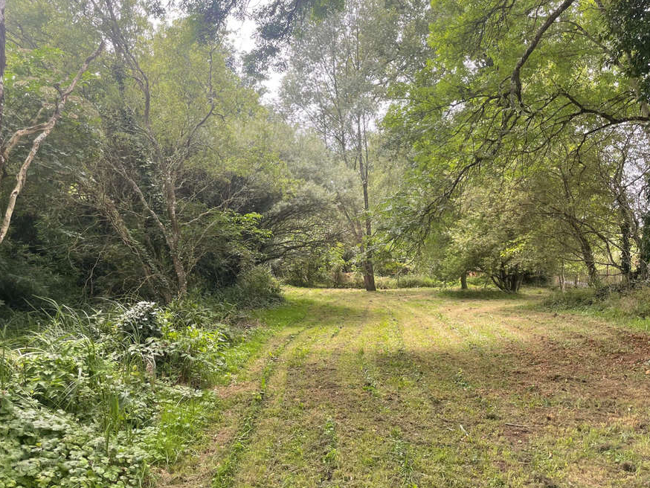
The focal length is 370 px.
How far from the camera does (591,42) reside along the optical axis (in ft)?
25.7

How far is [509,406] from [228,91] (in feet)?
28.1

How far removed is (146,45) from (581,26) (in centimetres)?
970

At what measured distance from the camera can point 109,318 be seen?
5.30 metres

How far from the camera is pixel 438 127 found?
723cm

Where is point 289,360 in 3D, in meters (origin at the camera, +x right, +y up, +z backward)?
(-0.64, -2.09, -6.61)

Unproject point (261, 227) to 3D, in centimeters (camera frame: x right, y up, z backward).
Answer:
(-230, 60, -1337)

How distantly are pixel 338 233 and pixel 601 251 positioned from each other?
8873 millimetres

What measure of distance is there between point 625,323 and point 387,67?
43.5 ft

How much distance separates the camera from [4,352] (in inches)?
127

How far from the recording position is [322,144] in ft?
52.7

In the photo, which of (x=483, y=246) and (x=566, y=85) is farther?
(x=483, y=246)

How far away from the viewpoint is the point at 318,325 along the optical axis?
34.9ft

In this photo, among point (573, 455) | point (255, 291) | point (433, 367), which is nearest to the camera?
point (573, 455)

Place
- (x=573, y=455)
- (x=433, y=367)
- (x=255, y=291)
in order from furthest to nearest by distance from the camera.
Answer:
(x=255, y=291)
(x=433, y=367)
(x=573, y=455)

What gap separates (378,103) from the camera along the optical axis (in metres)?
20.2

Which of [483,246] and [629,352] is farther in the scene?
[483,246]

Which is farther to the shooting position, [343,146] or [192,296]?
[343,146]

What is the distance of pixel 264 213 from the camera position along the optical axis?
1309 cm

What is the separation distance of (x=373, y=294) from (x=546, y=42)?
14709 mm

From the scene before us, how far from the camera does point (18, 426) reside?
2739 mm

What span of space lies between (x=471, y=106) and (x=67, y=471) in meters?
7.95

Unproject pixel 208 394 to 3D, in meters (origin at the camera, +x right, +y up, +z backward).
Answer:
(-1.50, -1.94, -4.74)
